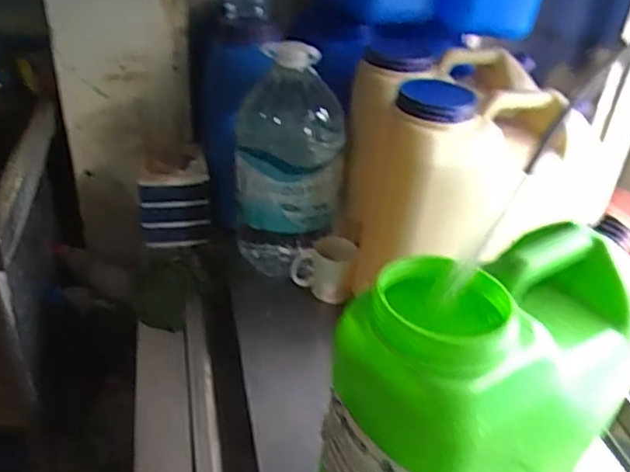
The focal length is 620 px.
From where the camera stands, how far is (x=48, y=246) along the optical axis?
1456mm

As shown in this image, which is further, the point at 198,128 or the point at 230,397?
the point at 198,128

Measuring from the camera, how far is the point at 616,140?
1.04 meters

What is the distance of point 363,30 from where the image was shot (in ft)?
3.72

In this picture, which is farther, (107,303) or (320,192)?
(107,303)

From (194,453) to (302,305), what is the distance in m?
0.44

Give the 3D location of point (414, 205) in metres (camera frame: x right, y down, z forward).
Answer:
(0.172, -0.053, 1.065)

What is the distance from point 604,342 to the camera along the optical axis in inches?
22.62

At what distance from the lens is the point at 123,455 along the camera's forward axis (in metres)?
1.33

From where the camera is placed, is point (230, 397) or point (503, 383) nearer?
point (503, 383)

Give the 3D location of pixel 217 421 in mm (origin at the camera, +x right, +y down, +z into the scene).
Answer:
(-166, 316, 1042)

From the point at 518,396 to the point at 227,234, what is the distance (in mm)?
892

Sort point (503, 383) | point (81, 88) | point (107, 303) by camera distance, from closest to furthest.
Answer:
1. point (503, 383)
2. point (81, 88)
3. point (107, 303)

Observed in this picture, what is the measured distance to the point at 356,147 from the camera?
3.462 ft

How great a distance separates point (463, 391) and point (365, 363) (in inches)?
3.65

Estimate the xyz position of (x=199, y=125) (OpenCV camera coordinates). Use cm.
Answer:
(-25.1, -24.0, 133.4)

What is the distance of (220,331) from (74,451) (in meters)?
0.43

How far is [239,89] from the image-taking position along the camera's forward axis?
1183 millimetres

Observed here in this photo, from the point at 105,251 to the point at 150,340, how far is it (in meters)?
0.49

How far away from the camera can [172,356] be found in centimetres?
96.1

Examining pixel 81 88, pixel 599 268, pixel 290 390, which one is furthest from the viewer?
pixel 81 88

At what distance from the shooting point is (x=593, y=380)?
1.903 feet

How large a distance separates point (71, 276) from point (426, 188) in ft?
3.00
